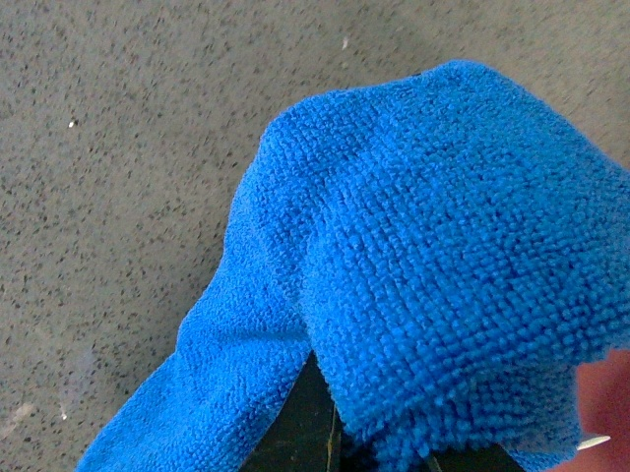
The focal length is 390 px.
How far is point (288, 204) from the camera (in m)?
0.076
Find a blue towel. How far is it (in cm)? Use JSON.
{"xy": [427, 233], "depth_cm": 6.3}
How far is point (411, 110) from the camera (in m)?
0.079
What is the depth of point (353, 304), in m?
0.063
